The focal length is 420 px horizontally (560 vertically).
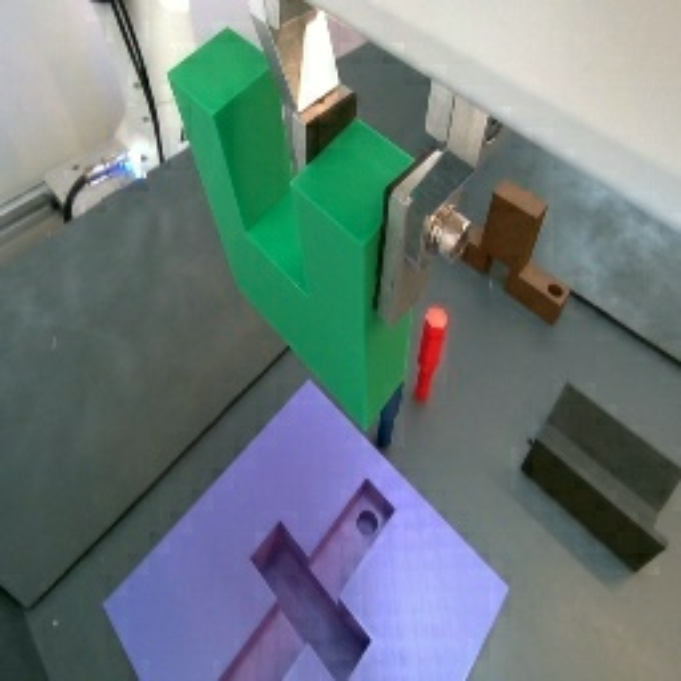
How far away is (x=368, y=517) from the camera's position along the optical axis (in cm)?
39.2

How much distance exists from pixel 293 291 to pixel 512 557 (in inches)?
13.25

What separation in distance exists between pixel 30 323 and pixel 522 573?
487 mm

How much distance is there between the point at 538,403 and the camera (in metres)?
0.485

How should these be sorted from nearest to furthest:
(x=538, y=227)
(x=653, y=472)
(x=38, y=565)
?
1. (x=38, y=565)
2. (x=653, y=472)
3. (x=538, y=227)

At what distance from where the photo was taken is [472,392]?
49.3 cm

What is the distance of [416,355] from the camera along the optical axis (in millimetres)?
521

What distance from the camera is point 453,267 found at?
601mm

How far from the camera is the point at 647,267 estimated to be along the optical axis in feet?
1.729

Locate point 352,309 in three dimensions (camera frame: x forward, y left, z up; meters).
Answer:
(0.144, -0.007, 0.009)

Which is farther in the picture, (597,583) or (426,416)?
(426,416)

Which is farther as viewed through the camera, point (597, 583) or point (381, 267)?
point (597, 583)

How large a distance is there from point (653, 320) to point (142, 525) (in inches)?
24.67

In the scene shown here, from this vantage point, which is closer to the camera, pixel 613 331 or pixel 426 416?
pixel 426 416

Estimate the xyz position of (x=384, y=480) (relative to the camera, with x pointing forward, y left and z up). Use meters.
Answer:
(0.379, -0.047, -0.093)

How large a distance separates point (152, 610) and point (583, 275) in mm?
587

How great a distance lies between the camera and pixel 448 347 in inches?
20.75

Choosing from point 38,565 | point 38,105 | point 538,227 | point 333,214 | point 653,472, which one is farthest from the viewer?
point 38,105

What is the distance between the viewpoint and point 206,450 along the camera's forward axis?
1.490 ft

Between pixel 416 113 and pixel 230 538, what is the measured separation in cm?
54.0

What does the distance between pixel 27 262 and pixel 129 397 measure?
128 millimetres

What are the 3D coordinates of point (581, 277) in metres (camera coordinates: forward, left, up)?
(0.566, -0.341, 0.067)

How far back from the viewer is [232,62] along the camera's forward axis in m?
0.159
